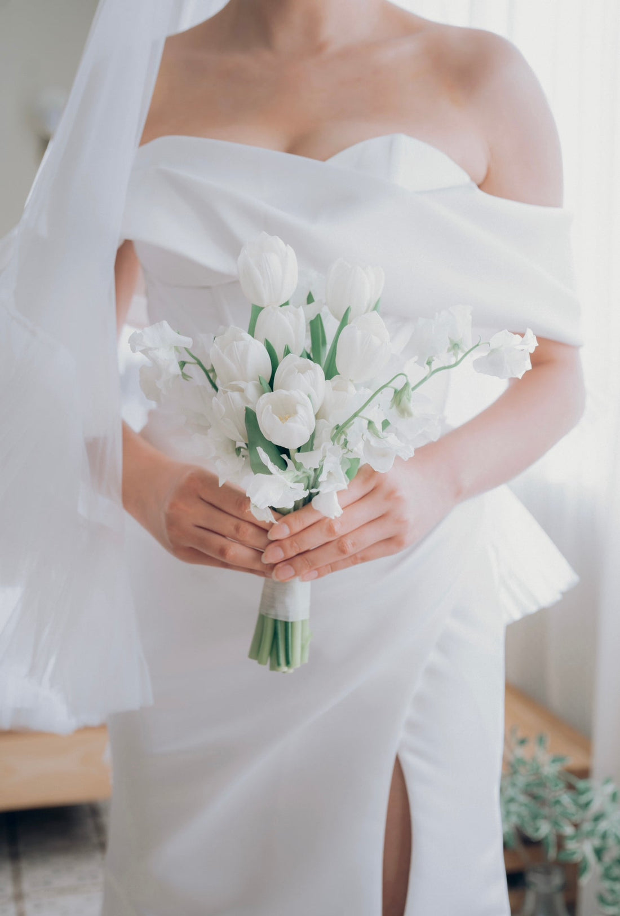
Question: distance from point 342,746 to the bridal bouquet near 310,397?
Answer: 40 centimeters.

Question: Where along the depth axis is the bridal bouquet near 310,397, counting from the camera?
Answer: 102 centimeters.

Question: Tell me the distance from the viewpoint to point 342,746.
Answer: 126 centimeters.

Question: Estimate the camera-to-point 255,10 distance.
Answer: 141 centimeters.

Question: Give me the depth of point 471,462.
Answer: 126 centimeters.

